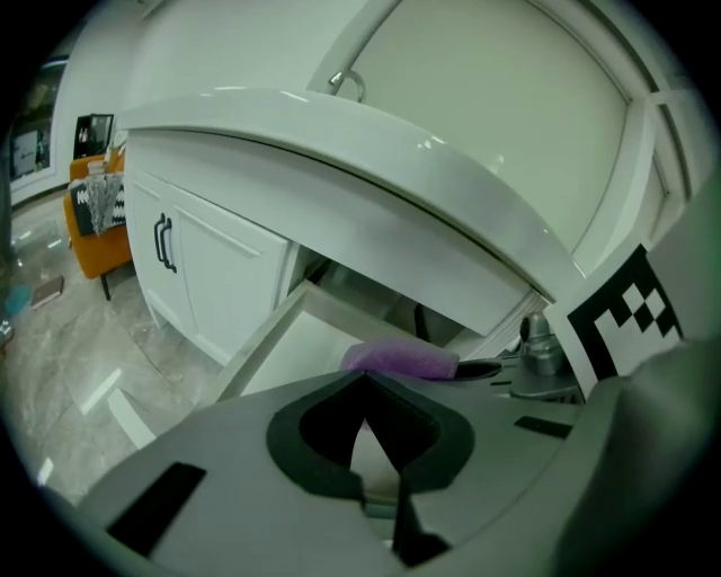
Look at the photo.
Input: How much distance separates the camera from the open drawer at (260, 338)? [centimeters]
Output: 16.4
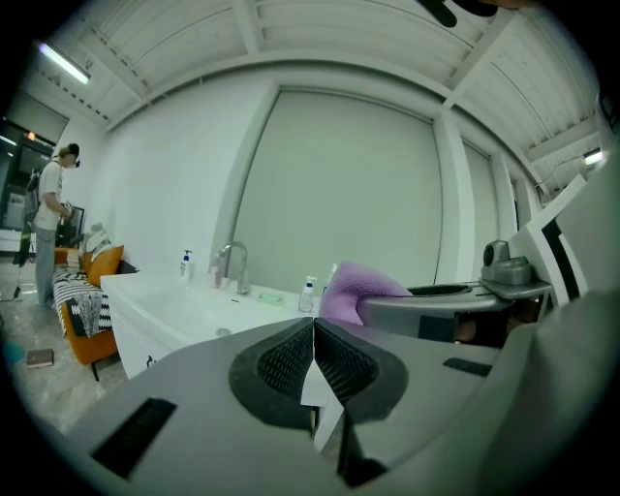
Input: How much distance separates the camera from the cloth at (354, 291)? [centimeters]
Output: 10.9
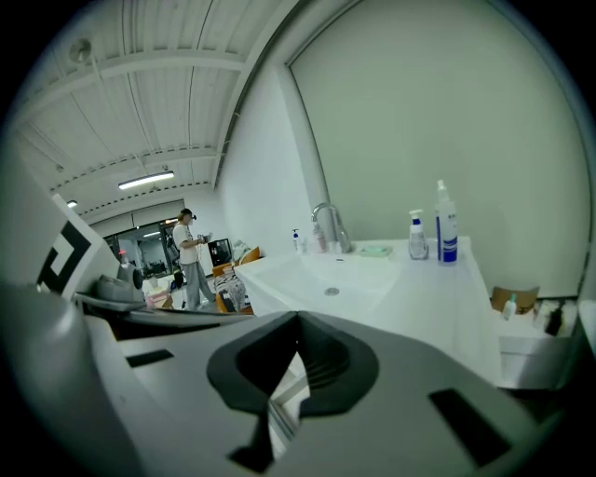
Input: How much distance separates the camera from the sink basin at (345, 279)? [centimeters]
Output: 59.6
